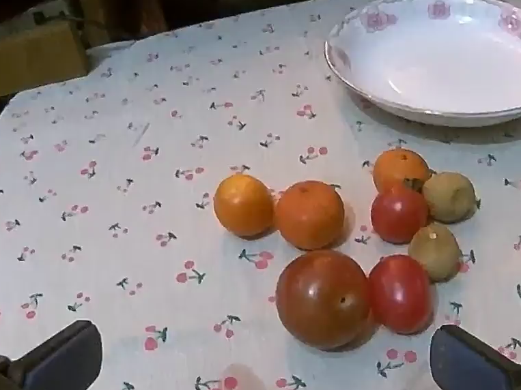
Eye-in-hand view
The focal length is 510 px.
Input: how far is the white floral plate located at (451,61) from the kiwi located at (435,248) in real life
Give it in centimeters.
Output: Best guess: 19.6 cm.
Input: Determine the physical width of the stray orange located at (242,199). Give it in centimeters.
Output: Probably around 3.1 cm.
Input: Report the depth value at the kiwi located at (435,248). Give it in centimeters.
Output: The camera is 22.6 cm from the kiwi located at (435,248).
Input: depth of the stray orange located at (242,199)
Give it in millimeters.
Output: The depth is 260 mm.
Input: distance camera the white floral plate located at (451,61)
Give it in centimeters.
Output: Roughly 35.8 cm from the viewpoint.
